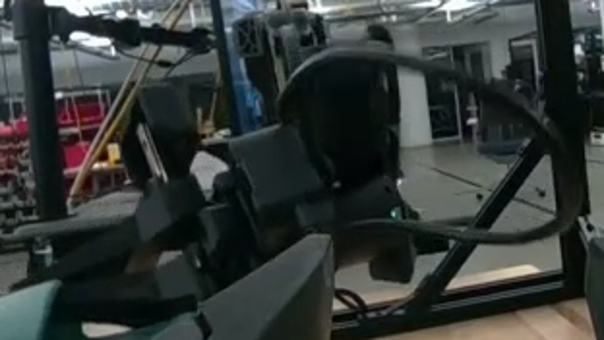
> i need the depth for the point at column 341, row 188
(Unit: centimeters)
32.0
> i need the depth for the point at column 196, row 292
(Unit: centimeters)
29.8
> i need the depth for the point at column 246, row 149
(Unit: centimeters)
30.8
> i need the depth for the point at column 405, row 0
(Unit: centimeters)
483.7
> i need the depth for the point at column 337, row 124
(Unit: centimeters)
31.7
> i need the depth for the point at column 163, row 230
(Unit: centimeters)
29.8
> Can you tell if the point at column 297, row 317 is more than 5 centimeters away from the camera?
yes
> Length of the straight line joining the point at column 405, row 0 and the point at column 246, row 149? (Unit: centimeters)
479.3
